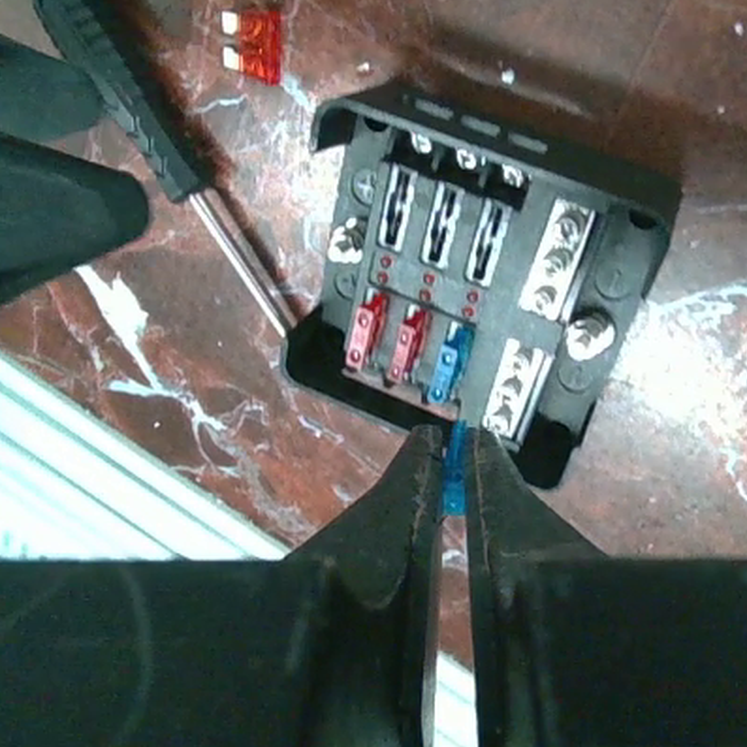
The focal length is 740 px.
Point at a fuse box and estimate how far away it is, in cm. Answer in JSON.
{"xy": [497, 249], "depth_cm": 18.1}
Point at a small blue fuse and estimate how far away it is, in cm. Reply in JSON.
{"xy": [450, 362], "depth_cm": 19.8}
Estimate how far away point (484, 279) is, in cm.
18.7
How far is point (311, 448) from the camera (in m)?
0.270
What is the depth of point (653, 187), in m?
0.171
